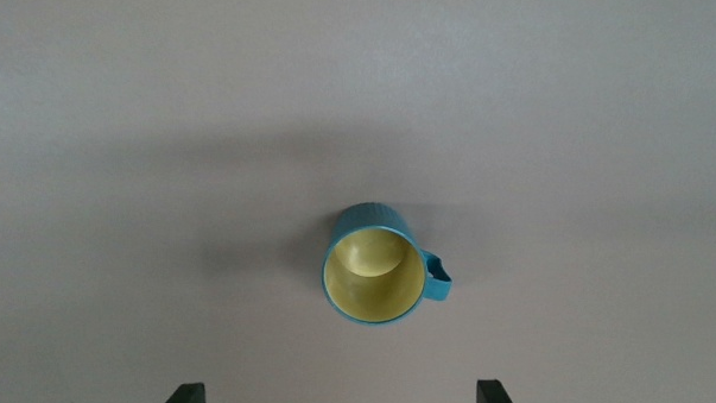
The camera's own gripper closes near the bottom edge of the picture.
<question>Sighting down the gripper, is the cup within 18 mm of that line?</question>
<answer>No</answer>
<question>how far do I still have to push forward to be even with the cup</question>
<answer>Approximately 287 mm.</answer>
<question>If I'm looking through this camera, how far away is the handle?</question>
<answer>The handle sits about 373 mm away.</answer>
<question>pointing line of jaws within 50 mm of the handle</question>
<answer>No</answer>
